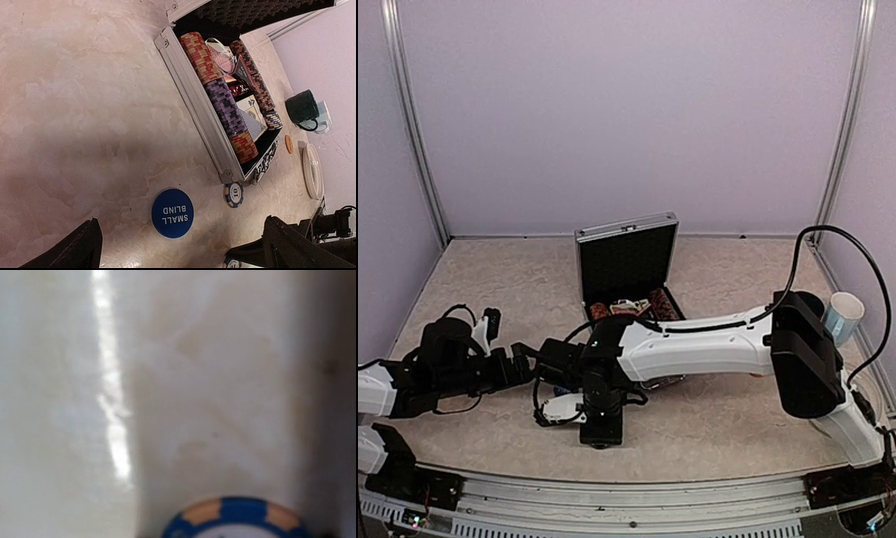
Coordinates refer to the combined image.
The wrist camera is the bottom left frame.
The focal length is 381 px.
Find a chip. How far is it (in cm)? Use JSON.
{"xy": [235, 520], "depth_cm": 8.6}
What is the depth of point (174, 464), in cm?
8.4
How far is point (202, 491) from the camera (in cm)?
8.6
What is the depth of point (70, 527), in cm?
9.1
